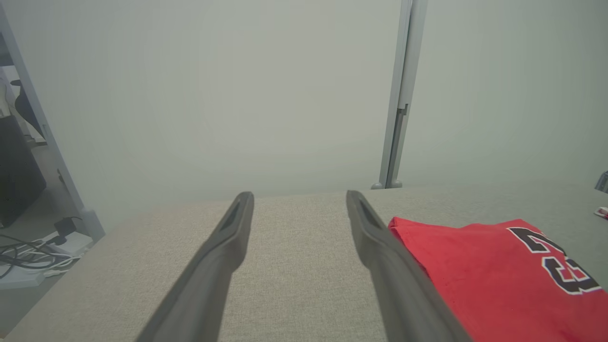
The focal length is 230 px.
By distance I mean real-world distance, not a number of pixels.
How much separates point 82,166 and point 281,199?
0.637 metres

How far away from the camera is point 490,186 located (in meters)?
0.519

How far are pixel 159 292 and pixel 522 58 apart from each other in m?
1.072

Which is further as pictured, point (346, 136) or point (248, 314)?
point (346, 136)

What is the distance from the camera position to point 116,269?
314mm

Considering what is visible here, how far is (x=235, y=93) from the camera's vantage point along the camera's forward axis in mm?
641

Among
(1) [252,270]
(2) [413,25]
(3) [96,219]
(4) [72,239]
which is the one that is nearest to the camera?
(1) [252,270]

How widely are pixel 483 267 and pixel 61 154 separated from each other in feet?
3.255

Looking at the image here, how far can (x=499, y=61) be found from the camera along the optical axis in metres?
0.686

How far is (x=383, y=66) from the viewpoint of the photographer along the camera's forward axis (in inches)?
26.16

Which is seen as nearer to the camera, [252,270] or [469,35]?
[252,270]

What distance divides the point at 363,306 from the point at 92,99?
794mm

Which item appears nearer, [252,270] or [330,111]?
[252,270]

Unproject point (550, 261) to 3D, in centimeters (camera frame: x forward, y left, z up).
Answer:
(24.8, -27.9, -9.7)

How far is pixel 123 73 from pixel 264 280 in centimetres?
64.8

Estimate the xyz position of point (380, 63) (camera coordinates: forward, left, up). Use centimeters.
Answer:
(66.0, -21.5, 32.7)

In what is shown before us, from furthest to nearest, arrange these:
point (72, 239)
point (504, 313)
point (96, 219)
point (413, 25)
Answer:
1. point (72, 239)
2. point (96, 219)
3. point (413, 25)
4. point (504, 313)

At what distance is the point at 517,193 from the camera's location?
0.487 m

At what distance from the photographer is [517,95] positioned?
73.2cm

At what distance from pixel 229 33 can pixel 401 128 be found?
0.573 m

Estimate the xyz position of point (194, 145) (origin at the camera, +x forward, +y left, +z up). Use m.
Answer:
(0.679, 0.329, 0.096)

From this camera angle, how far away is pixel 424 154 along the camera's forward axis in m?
0.799

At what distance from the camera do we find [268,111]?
2.204 feet
